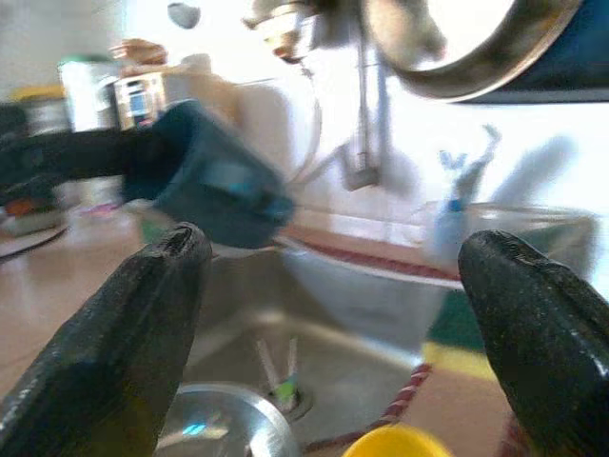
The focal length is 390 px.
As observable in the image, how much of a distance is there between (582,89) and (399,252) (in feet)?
0.961

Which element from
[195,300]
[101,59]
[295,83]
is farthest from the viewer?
[101,59]

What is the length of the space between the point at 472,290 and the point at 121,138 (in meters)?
0.226

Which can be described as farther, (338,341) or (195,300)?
(338,341)

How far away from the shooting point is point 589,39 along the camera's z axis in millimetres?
364

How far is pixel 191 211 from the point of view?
0.210 meters

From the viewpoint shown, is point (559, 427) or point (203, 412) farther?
point (203, 412)

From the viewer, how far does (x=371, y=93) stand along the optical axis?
1.848 feet

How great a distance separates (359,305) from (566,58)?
385 mm

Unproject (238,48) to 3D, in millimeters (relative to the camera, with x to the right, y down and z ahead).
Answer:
(-124, -328, 715)

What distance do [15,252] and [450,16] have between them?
0.803 meters

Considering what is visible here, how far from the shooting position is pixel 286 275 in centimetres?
64.5

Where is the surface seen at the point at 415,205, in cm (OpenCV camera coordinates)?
(16.3, -2.7, 56.7)

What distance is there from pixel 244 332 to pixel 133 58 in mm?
548

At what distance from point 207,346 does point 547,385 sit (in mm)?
600

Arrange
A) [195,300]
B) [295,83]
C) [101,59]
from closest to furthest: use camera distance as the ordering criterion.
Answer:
[195,300] → [295,83] → [101,59]

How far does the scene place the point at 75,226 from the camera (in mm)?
826

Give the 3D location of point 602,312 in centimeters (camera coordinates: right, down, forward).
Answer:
(4.9, 1.5, 6.2)

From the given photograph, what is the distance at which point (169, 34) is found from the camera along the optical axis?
82.7 centimetres

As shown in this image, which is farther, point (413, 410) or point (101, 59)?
point (101, 59)

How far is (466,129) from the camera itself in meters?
0.494

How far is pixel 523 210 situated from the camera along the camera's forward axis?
0.432 metres

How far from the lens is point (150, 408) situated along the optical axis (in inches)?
2.60
